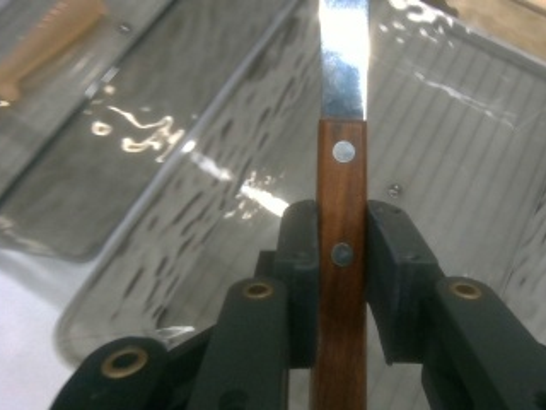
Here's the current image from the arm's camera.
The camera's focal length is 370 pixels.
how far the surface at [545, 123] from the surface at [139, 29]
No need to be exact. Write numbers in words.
two hundred fifty-seven millimetres

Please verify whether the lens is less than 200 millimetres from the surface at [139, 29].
no

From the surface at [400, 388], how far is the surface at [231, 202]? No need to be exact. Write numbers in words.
one hundred twenty-eight millimetres

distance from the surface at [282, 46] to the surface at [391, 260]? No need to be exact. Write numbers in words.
one hundred twenty millimetres

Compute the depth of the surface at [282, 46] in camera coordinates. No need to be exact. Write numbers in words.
one hundred fifty-eight millimetres

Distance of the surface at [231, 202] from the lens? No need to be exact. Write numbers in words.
two hundred six millimetres

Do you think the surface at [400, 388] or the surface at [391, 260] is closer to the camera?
the surface at [391, 260]

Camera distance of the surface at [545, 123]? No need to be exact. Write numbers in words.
two hundred ten millimetres

